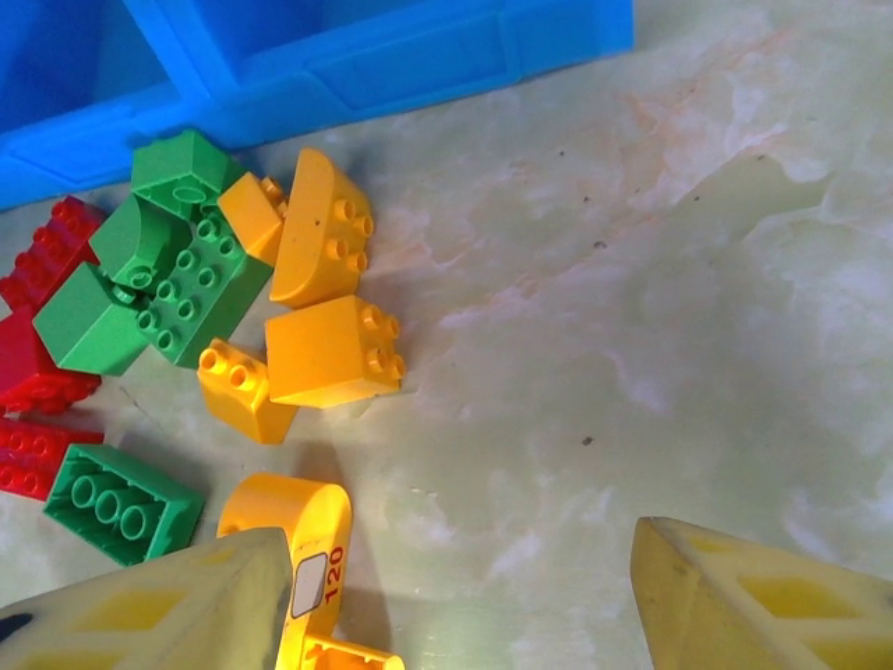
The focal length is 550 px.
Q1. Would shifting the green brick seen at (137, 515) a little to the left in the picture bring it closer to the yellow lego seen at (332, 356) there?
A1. No.

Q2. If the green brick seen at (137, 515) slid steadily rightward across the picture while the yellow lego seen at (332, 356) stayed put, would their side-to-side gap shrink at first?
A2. Yes.

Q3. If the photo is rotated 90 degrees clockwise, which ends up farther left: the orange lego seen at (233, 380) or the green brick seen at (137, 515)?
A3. The green brick.

